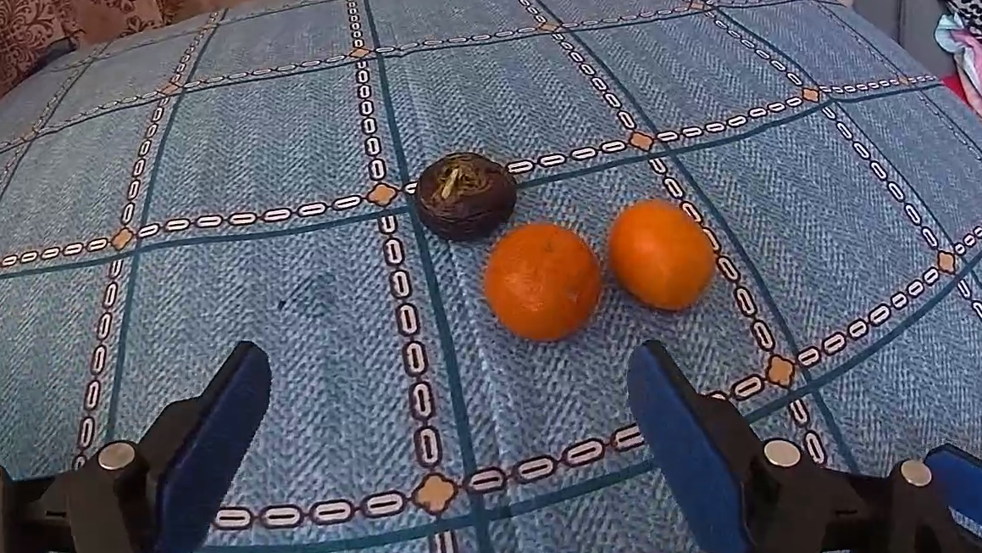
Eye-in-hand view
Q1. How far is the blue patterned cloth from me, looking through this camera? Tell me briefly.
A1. About 4.9 inches from the camera.

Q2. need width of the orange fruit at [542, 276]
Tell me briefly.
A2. Around 1.5 inches across.

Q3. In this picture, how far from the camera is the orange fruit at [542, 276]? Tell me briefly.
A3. 6.2 inches, roughly.

